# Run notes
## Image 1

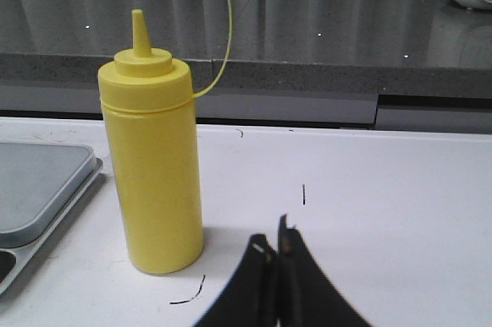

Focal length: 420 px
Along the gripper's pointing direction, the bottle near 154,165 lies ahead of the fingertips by 17.1 cm.
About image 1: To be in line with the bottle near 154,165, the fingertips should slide 8.4 cm to the left.
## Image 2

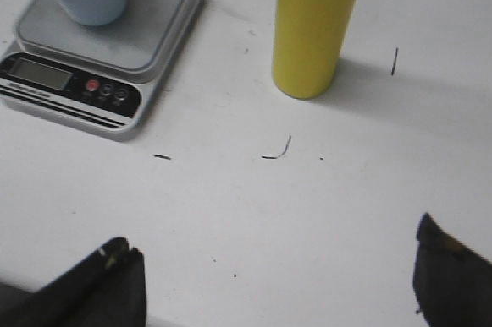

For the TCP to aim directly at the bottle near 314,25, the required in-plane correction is 3.1 cm to the right and 4.7 cm up.
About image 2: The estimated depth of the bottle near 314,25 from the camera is 32.7 cm.
